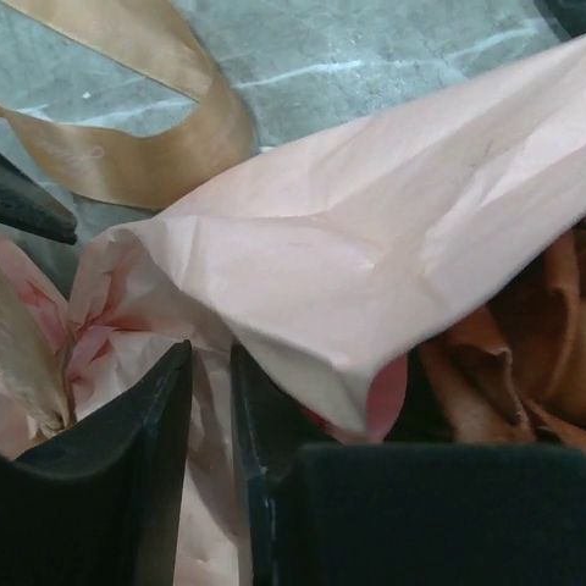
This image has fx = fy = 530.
**To pass between the rust rose at <576, 363> and the tan ribbon at <138, 171> without going around either, which side of the tan ribbon at <138, 171> should the fingers skim past, right or left?**
Right.

**In a horizontally flipped copy of this photo, which side of the rust rose at <576, 363> would the tan ribbon at <138, 171> be on: right or left?**
Right.

**To make 'the tan ribbon at <138, 171> is ___ the camera than the rust rose at <576, 363>' false, which would you put in the blank, closer to or farther from?**
Closer to.

**Suppose the lens is sharp at the distance of the rust rose at <576, 363>. Is the tan ribbon at <138, 171> blurry from being behind the focus or in front of the focus?**
Behind the focus.

